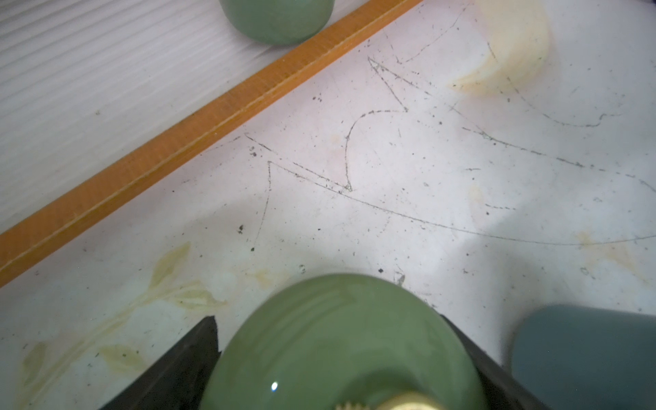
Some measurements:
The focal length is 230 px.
For this image, determine the depth of the green canister at (x=337, y=340). In inches, please.
2.1 in
